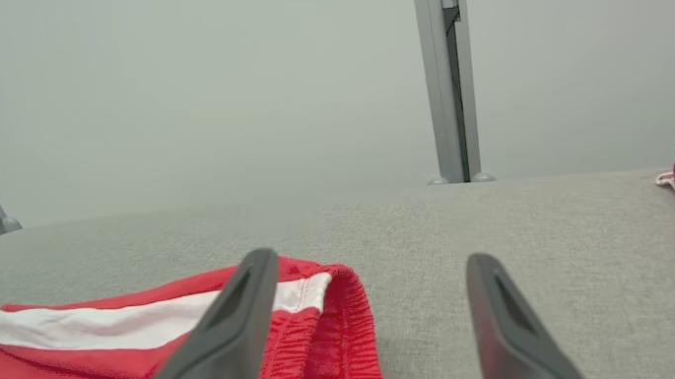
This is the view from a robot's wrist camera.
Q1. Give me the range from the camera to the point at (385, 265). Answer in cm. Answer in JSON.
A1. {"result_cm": 33.3}

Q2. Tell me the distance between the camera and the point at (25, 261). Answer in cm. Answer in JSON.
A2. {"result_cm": 52.0}

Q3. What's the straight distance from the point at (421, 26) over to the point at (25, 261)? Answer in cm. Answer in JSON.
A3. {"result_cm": 55.7}

